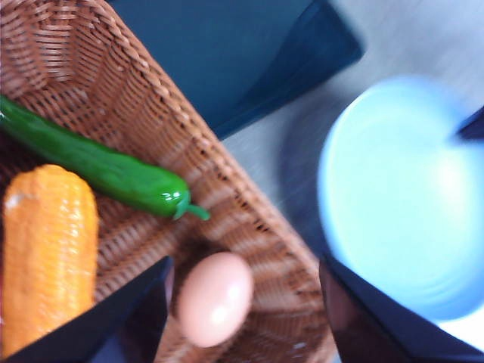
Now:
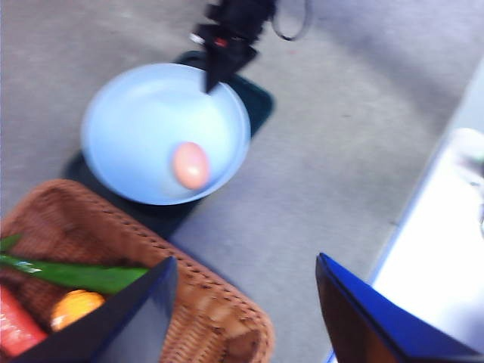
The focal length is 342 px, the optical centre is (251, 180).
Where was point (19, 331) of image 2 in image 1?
out of view
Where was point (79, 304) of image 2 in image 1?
[56, 185]
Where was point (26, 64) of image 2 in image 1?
out of view
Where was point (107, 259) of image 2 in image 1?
[105, 143]
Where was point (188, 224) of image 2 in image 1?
[228, 144]
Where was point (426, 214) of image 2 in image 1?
out of view
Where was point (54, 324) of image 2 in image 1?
[1, 203]
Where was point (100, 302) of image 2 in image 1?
[90, 197]
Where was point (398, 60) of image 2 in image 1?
out of view
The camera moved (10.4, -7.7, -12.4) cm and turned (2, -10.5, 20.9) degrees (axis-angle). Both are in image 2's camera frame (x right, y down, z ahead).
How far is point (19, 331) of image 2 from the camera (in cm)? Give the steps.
Same point in image 1: out of view, so can't triangulate
Depth by eye ≈ 32.6 cm
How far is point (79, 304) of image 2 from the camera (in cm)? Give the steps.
Same point in image 1: (56, 185)
Lens distortion: small
With the camera's turn undone = (56, 185) rotated by (-2, 10.5, -20.9) degrees = (145, 249)
Shift in x = 145 - 79 = 66 px
Pixels from centre = 145 - 251 = -106 px
Depth = (focal length * move right - pixels from centre * move ahead) / shift = (342 * 10.4 - (-106) * (-12.4)) / 66 = (3556.8 - 1314.4) / 66 = 2242.4 / 66 = 34.0 cm
